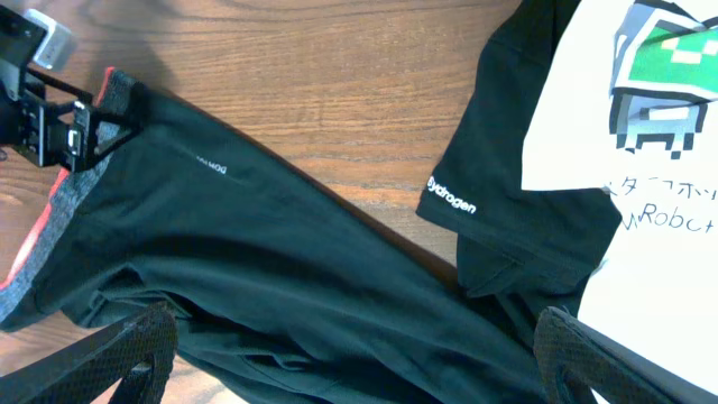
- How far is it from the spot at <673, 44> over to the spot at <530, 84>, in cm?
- about 9.8 cm
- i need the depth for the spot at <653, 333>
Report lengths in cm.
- about 27.3 cm
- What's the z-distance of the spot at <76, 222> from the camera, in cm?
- about 43.5 cm
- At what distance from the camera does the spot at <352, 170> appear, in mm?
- about 364 mm
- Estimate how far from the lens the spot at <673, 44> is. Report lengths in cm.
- about 26.7 cm
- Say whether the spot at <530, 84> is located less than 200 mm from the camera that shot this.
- no
